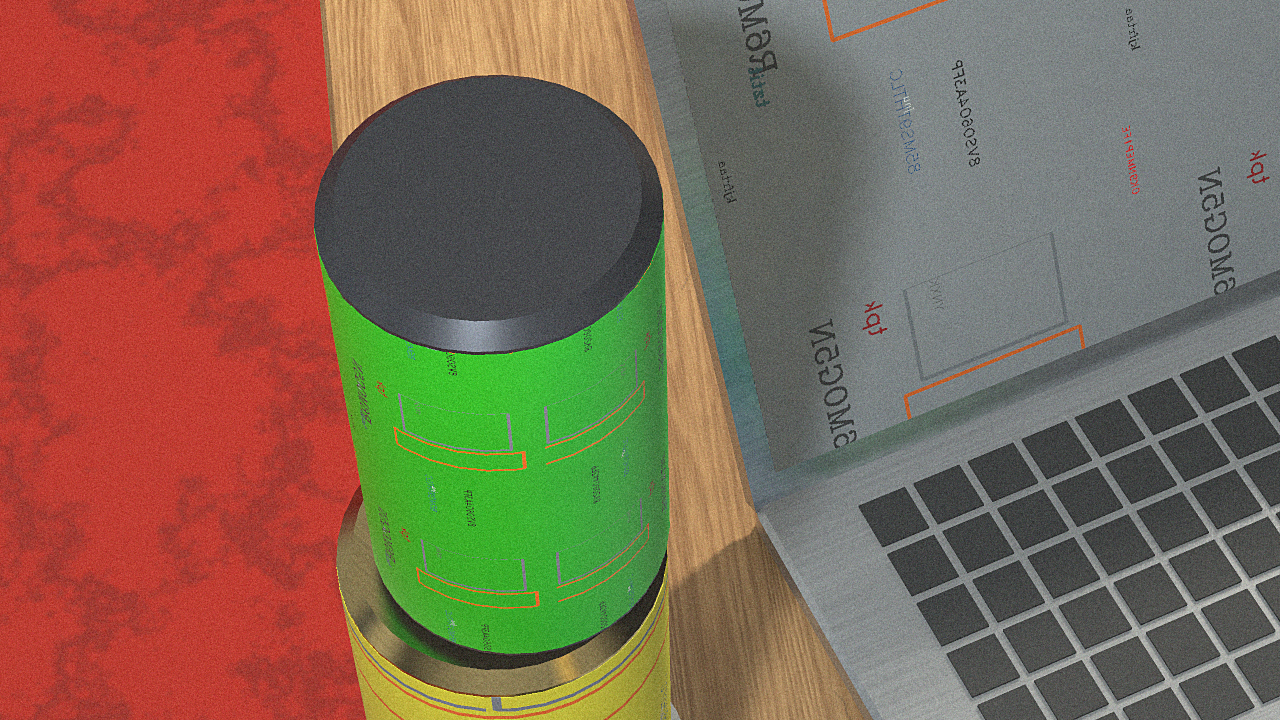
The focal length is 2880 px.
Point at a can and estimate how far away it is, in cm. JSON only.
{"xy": [503, 357], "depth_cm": 52.6}
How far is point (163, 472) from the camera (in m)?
1.761
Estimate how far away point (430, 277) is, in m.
0.530
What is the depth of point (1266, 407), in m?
0.904
